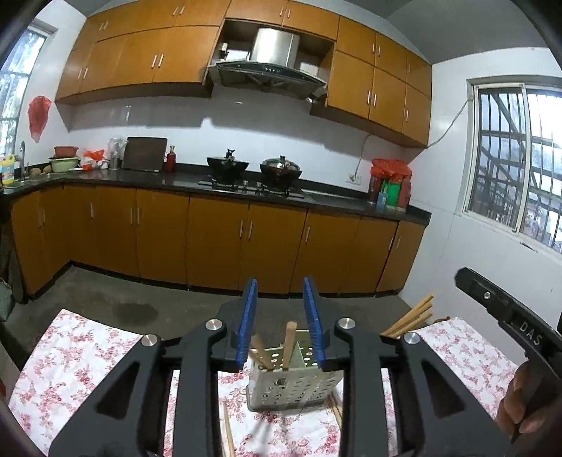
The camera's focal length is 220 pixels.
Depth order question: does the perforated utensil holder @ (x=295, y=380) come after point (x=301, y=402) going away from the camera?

No.

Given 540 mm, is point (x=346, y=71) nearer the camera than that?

No.

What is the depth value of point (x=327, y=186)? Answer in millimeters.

About 1966 mm.

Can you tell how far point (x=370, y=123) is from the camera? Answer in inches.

About 62.1 in.

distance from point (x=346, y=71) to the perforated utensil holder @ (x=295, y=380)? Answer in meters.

About 1.880 m.

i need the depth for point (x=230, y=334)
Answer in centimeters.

About 7.7 cm.

